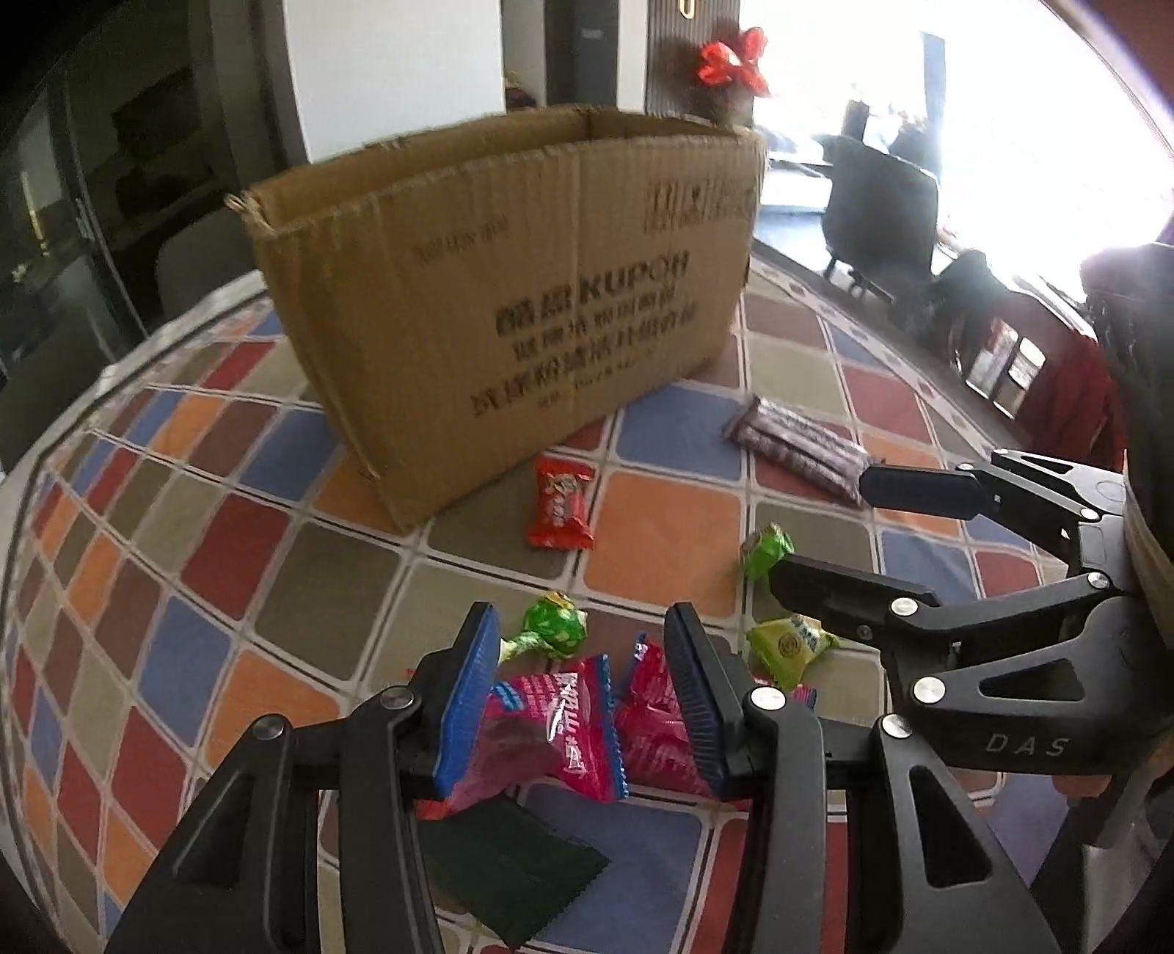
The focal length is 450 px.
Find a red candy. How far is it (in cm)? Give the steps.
Location: (560, 528)
Endpoints: (559, 549), (568, 460)
Size in pixels = sqrt((568 - 559)**2 + (549 - 460)**2) = 89 px
True size ~ 4.2 cm
Distance from the camera = focal length * true size / size in pixels = 450 * 4.2 / 89 = 21.2 cm
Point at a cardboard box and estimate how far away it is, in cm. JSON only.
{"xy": [475, 289], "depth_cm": 13.6}
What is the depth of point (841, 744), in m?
0.065
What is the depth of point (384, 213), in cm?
9.8
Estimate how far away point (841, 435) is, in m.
0.245
